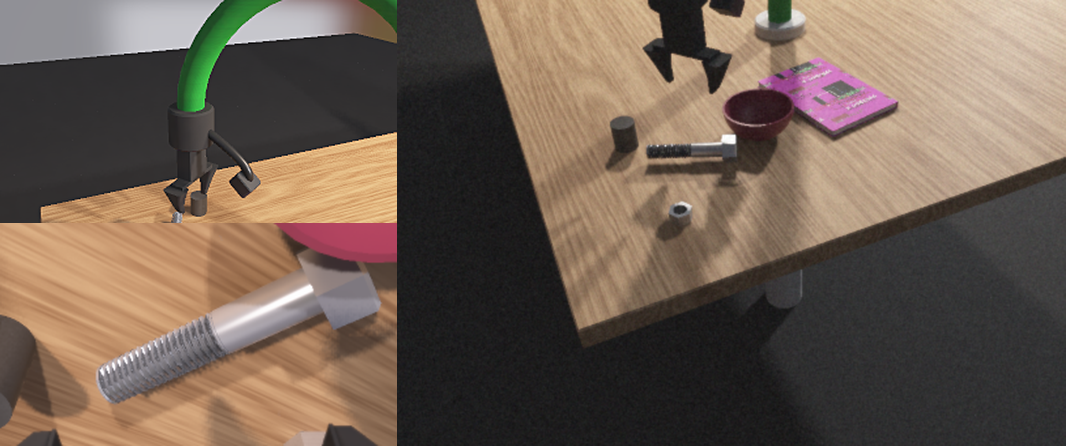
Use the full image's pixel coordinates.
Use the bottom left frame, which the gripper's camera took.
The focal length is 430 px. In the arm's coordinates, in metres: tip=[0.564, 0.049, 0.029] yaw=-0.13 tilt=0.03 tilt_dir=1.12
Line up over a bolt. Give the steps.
Bolt: at (245, 323)
Going straight down, the gripper lands at: (186, 247)
Error right in the image ≈ 0.022 m
Error up in the image ≈ -0.020 m
Image right, in the arm's axes = (cos(yaw), sin(yaw)) = (cos(-0.13), sin(-0.13)) = (0.992, -0.130)
Image up, in the arm's axes = (-sin(yaw), cos(yaw)) = (0.130, 0.992)
Move = error right * image right + error up * image up = 0.022 * (0.992, -0.130) + (-0.020) * (0.130, 0.992) = (0.019, -0.023) m
New position = tip + move = (0.564, 0.049) + (0.019, -0.023) = (0.583, 0.026) m
Length of the move = sqrt(0.019^2 + (-0.023)^2) = 0.030 m
Lined up before the move (within 0.02 m)? 0.030 >= 0.02, so no
